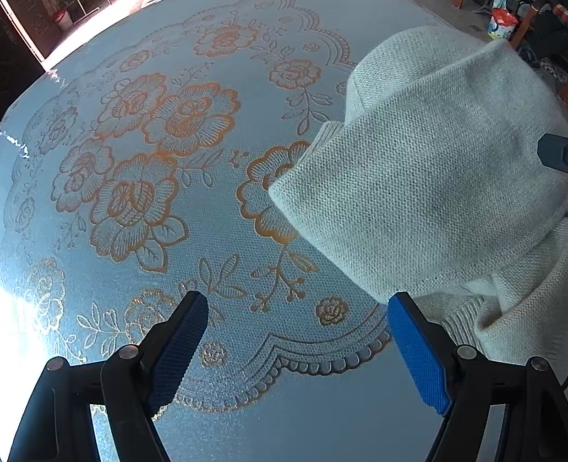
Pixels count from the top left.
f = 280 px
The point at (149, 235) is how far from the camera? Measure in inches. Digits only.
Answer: 8.9
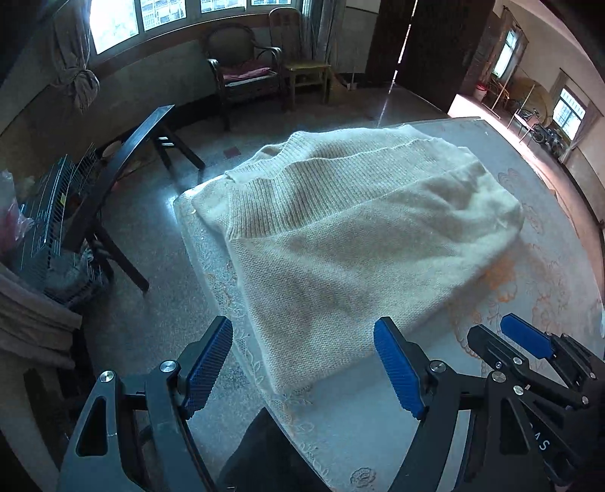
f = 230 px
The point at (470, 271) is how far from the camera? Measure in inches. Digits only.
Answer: 8.6
